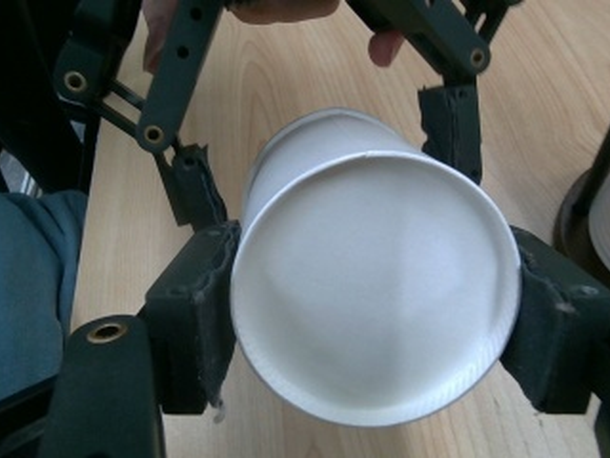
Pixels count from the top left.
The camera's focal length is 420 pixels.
How far is the spot at pixel column 157, row 296 from the white paper cup at column 370, row 287 (cm)?
Around 3.8 centimeters.
From this vantage point, how far off is the spot at pixel column 454, row 390 (cm)?
Around 7.9 centimeters.
Please identify which of the spot at pixel column 475, row 46 and the spot at pixel column 521, row 277 is nearest the camera.
The spot at pixel column 521, row 277.
How far away from the viewer does the spot at pixel column 483, row 333 sit (cm)?
Around 8.0 centimeters.
